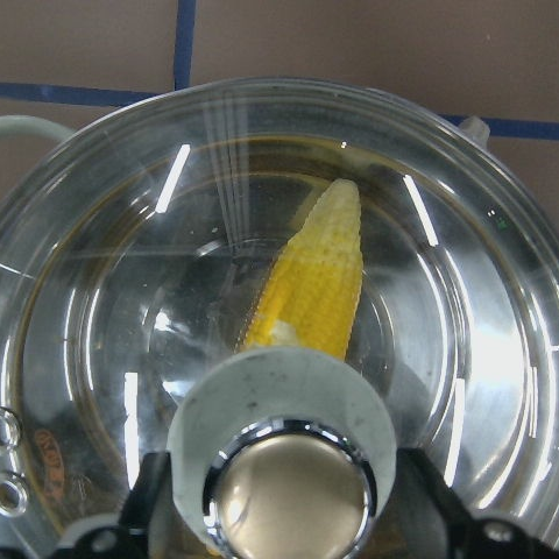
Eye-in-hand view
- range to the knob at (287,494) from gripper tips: 0.023 m
